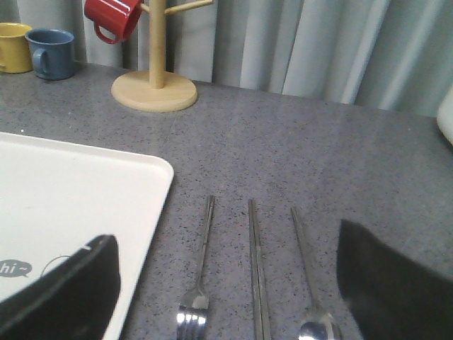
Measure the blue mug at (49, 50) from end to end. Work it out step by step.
Physical span: about 9.0 cm
Endpoints: (49, 29), (50, 79)
Span in the image = sqrt((50 - 49)^2 + (79 - 29)^2) = 50 px
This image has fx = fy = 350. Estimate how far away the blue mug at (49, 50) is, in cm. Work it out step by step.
Depth = focal length * physical span / span in the image = 350 * 9.0 / 50 = 63.0 cm
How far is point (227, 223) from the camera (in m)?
0.392
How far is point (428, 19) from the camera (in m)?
0.605
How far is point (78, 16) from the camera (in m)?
0.656
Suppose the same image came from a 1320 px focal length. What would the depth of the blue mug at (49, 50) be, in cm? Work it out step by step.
Depth = focal length * physical span / span in the image = 1320 * 9.0 / 50 = 237.6 cm
